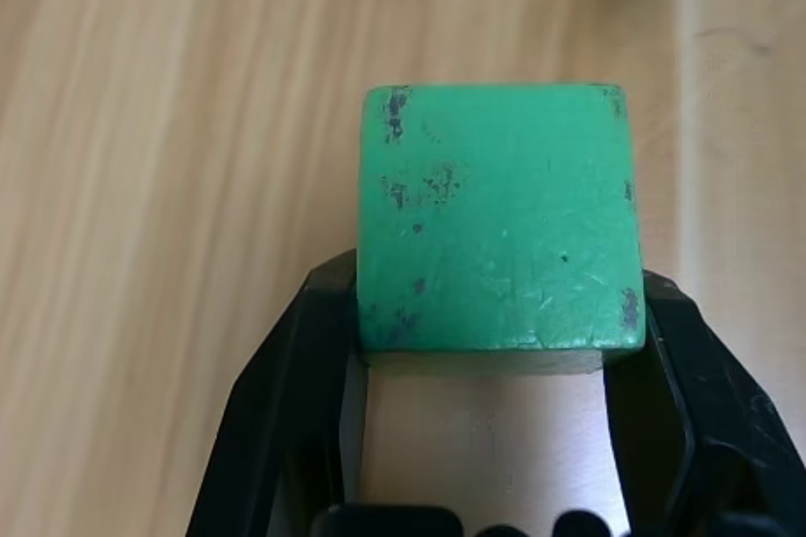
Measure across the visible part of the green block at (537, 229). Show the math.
True span ≈ 3.8 cm
Edges: (359, 229), (639, 229)
Apparent span = 639 − 359 = 280 px
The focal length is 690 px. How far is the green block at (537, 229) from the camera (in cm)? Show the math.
Depth = focal length × true span / apparent span = 690 × 3.8 / 280 = 9.4 cm
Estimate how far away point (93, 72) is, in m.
0.229
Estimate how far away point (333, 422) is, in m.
0.078
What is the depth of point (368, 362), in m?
0.102
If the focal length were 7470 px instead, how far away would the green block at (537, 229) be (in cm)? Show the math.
Depth = focal length × true span / apparent span = 7470 × 3.8 / 280 = 101.4 cm
